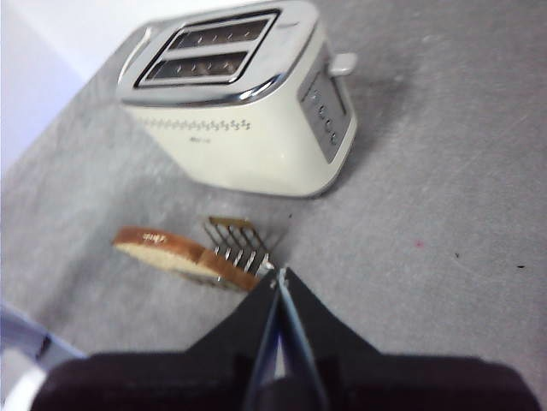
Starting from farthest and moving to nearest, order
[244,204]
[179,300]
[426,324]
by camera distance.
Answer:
1. [244,204]
2. [179,300]
3. [426,324]

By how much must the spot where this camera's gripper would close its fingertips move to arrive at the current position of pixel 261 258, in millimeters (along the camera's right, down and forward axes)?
(-24, 36, 343)

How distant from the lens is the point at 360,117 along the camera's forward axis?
533 millimetres

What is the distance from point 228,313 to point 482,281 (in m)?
0.26

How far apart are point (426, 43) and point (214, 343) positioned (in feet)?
1.96

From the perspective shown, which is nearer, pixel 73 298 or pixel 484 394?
pixel 484 394

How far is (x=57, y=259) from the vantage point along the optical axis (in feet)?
2.04

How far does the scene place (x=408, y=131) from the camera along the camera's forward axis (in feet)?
1.59

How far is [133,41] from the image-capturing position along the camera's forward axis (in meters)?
1.06

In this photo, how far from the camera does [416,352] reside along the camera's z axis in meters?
0.34

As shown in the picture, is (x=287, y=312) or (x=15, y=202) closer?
(x=287, y=312)

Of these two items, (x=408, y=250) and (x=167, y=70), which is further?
(x=167, y=70)

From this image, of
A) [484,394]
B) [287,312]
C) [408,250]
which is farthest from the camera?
[408,250]

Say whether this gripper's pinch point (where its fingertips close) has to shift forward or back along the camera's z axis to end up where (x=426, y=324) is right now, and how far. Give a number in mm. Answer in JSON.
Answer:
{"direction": "forward", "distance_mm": 227}

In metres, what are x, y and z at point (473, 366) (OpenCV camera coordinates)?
(0.028, 0.024, 0.057)

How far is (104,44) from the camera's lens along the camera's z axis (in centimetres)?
115.8

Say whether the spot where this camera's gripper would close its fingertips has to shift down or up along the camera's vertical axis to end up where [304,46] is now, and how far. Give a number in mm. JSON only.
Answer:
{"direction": "up", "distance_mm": 179}

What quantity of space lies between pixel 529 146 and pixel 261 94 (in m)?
0.29

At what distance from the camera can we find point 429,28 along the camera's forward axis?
58.1 cm

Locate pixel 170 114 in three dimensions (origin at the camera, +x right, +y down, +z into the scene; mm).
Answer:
(-119, -97, 420)

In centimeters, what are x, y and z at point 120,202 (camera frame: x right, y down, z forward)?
(-26.7, -0.2, 64.4)

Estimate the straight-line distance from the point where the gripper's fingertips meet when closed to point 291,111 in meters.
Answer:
0.28

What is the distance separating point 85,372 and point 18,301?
677mm

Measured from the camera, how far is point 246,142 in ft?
1.33

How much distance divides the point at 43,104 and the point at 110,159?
72.5 centimetres

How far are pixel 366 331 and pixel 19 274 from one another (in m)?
0.58

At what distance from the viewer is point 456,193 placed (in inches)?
16.18
